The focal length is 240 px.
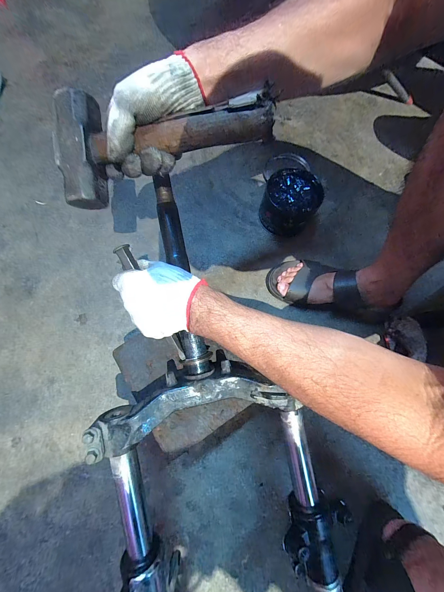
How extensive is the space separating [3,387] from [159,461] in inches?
13.22

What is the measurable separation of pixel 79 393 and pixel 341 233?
0.695m

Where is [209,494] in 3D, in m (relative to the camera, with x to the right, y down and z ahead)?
(-0.023, 0.351, 0.424)

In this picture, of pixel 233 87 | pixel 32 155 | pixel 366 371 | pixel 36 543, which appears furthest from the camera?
pixel 32 155

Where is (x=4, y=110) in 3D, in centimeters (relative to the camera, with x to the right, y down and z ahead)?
(-63.4, -54.2, 69.8)

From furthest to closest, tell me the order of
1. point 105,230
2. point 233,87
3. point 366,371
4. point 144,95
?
point 105,230
point 233,87
point 144,95
point 366,371

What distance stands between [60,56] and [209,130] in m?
0.976

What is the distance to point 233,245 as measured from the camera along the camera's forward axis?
578mm

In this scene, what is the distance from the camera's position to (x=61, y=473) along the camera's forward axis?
1.397 feet

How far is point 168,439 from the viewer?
14.06 inches

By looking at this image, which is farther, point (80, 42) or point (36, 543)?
point (80, 42)

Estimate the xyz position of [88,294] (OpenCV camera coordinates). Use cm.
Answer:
(-29.3, -0.2, 52.5)

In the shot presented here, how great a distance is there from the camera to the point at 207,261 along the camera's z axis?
560mm

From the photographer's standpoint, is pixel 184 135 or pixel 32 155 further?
pixel 32 155

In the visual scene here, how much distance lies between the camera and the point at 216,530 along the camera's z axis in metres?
0.409

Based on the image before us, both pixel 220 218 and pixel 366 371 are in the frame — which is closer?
pixel 366 371

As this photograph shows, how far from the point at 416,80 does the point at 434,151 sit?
0.818 metres

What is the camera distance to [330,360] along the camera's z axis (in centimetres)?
20.3

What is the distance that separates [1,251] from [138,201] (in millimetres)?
335

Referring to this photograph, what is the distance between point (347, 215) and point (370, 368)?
54.7 centimetres

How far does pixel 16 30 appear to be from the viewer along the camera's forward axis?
86.3 cm

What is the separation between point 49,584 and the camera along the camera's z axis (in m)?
0.382

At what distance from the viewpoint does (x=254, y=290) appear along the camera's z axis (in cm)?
53.9
